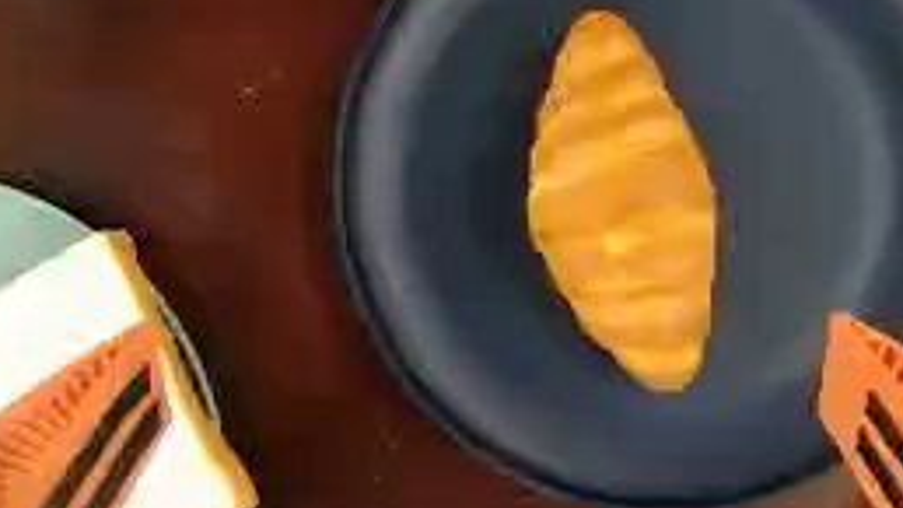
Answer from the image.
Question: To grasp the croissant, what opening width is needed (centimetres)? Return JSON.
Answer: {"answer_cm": 6.6}

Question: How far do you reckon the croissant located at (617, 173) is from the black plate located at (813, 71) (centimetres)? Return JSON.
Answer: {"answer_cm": 10.9}

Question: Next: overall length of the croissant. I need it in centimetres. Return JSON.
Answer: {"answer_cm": 13.0}

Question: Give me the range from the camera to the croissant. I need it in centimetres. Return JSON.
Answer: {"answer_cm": 29.8}

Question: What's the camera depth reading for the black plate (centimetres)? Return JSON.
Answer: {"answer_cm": 34.5}

